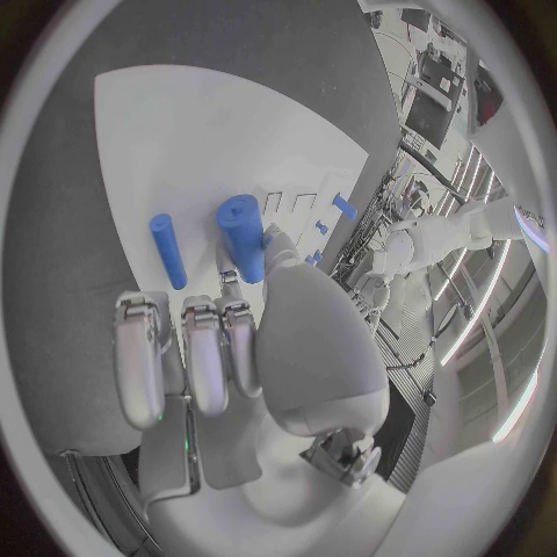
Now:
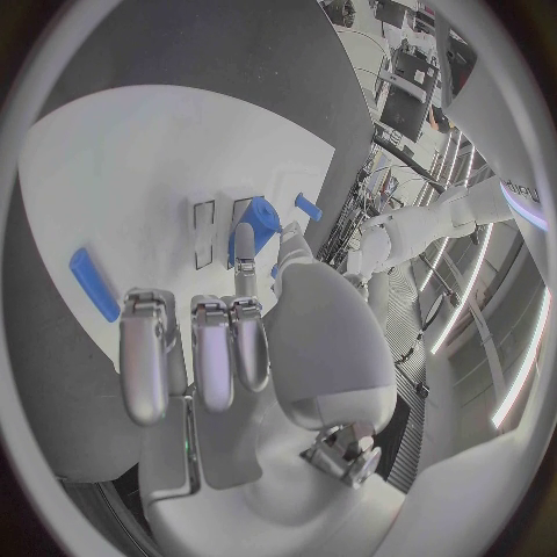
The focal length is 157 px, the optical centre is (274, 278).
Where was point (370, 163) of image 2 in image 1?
[395, 167]
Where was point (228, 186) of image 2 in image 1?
[288, 181]
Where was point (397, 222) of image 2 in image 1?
[421, 228]
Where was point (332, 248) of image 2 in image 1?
[353, 247]
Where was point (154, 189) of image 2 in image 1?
[235, 174]
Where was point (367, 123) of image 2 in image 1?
[396, 130]
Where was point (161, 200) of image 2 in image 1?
[238, 184]
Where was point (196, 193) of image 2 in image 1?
[265, 183]
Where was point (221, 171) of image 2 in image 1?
[286, 167]
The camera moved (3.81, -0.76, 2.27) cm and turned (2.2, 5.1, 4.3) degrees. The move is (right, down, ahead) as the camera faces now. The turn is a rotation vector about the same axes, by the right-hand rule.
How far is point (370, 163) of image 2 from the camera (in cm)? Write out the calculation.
Match in image 1: (395, 167)
Lens distortion: too large to triangulate
Depth ~ 57.2 cm
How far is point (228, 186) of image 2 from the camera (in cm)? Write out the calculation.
Match in image 1: (288, 181)
Lens distortion: too large to triangulate
Depth ~ 13.1 cm
